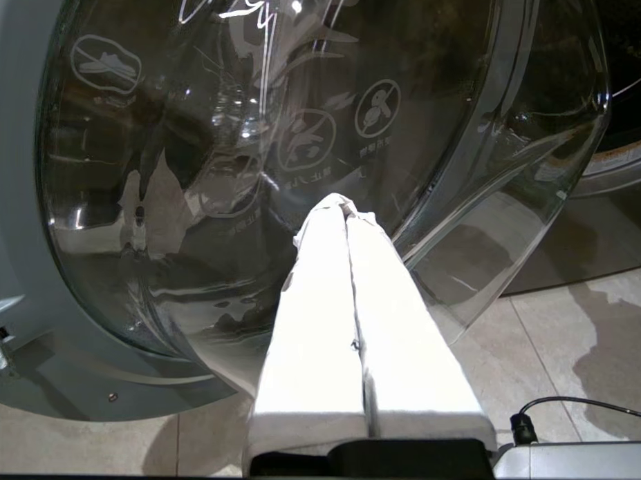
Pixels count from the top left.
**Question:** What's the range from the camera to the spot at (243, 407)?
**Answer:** The spot at (243, 407) appears at a camera distance of 0.811 m.

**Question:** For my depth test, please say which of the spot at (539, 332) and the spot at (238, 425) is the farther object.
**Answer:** Out of the spot at (539, 332) and the spot at (238, 425), the one further from the camera is the spot at (539, 332).

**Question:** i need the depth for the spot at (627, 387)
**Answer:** Looking through the camera, the spot at (627, 387) is about 0.856 m away.

